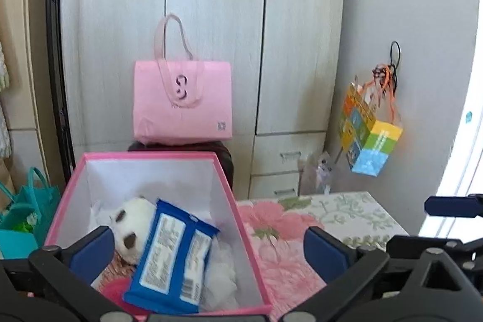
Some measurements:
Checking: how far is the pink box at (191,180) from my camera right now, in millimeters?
Looks like 478 millimeters.
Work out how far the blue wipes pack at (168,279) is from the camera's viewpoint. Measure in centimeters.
Depth: 29.5 centimeters.
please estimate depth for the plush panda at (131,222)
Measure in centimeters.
Around 33.6 centimeters.
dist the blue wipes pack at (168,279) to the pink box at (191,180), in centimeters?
It's about 20.2 centimeters.
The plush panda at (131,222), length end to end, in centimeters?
Roughly 7.4 centimeters.
